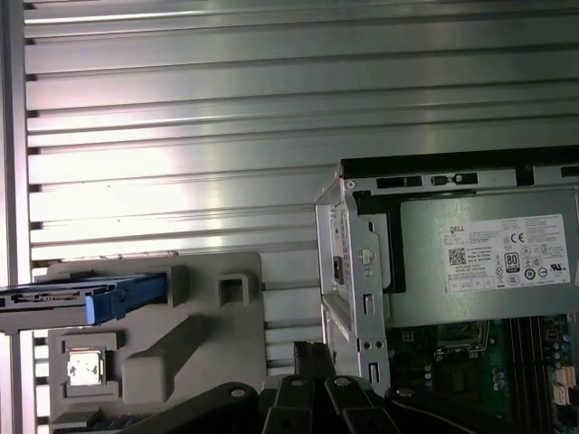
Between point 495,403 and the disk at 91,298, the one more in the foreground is the disk at 91,298.
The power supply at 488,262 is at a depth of 21.8 cm.
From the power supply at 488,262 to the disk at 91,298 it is 23.8 cm.
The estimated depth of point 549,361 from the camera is 35.2 cm.
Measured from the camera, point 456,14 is 39.2 cm away.
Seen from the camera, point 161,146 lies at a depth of 37.8 cm.
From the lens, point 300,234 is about 37.6 cm away.
